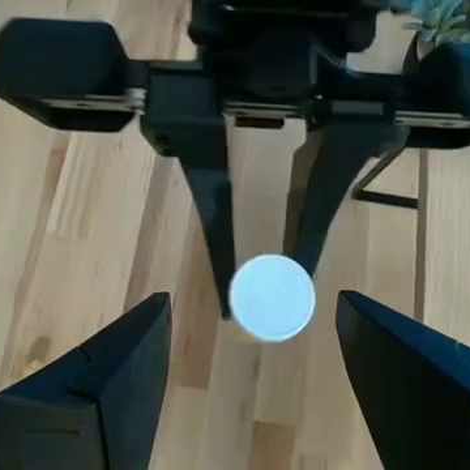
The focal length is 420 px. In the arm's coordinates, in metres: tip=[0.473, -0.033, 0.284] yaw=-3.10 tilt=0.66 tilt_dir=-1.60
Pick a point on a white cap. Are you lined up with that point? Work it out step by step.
White cap: at (272, 286)
Spot straight below the gripper: (252, 316)
Gap right in the picture ≈ 0.006 m
Gap up in the picture ≈ 0.010 m
Picture right, in the arm's axes = (cos(yaw), sin(yaw)) = (cos(-3.10), sin(-3.10)) = (-0.999, -0.042)
Picture up, in the arm's axes = (-sin(yaw), cos(yaw)) = (0.042, -0.999)
Move = gap right · picture right + gap up · picture up = 0.006 · (-0.999, -0.042) + 0.010 · (0.042, -0.999) = (-0.006, -0.010) m
New position = tip + move = (0.473, -0.033) + (-0.006, -0.010) = (0.467, -0.043) m
Distance to move = √((-0.006)² + (-0.010)²) = 0.012 m
Lined up (within 0.02 m)? 0.012 < 0.02, so yes
